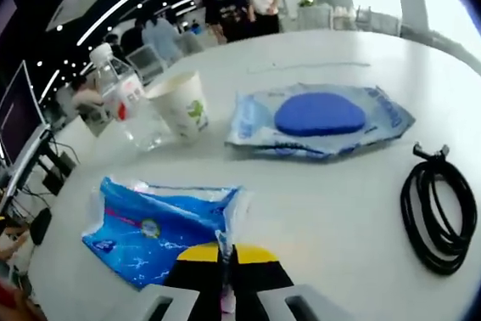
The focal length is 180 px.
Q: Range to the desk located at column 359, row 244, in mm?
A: About 90mm.
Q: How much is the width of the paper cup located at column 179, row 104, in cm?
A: About 5.6cm.
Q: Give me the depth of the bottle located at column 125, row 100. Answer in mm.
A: About 199mm.
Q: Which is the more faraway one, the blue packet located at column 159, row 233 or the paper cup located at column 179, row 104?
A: The paper cup.
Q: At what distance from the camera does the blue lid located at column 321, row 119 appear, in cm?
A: About 16.9cm.
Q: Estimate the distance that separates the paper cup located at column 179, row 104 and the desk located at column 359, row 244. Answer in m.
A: About 0.213m.
